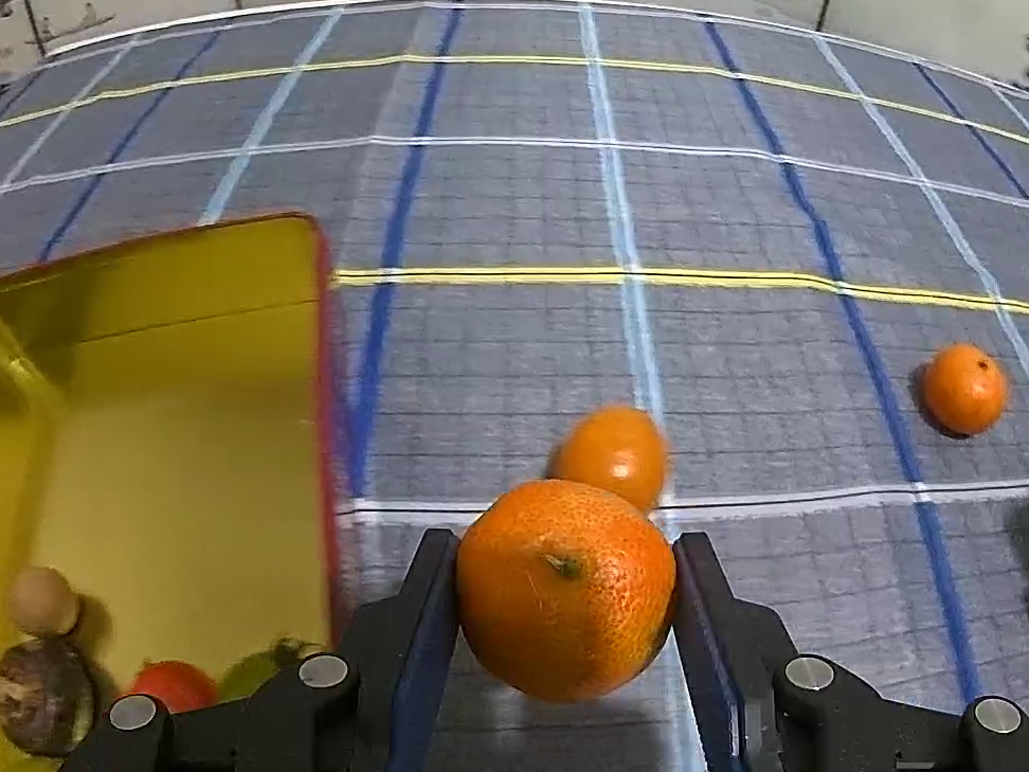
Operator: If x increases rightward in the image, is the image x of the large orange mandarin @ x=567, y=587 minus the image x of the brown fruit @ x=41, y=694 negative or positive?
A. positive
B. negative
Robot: A
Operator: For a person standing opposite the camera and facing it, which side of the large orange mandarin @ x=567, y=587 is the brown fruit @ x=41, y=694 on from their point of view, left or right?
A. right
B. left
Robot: A
